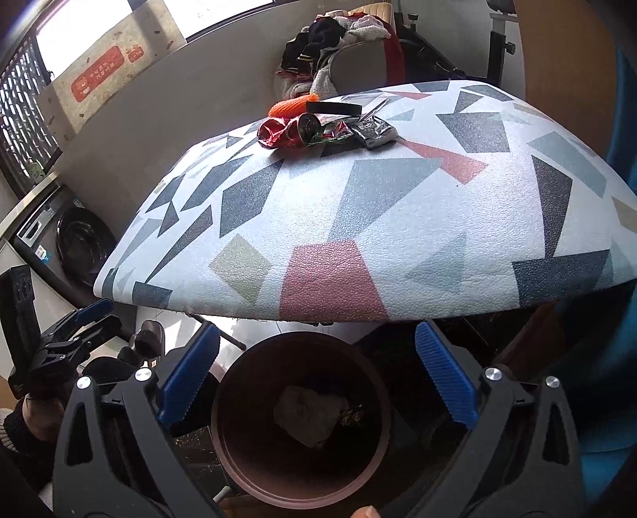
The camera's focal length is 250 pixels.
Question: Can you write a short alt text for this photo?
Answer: A gripper with two jaws reaches toward an open bin beneath a table covered in a geometric-patterned cloth with some litter on top.

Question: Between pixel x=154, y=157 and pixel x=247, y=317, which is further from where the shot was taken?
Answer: pixel x=154, y=157

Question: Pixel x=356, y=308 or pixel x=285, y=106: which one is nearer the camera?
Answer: pixel x=356, y=308

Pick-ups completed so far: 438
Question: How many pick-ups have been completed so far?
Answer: So far, 438 pick-ups have been completed.

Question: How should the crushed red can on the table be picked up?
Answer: Gently, watching for sharp edges

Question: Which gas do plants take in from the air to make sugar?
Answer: Carbon dioxide

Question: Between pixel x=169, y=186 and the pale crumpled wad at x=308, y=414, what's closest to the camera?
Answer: pale crumpled wad at x=308, y=414

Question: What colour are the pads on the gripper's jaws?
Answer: The pads on the gripper's jaws are blue.

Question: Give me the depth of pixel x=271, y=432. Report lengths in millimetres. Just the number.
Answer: 350

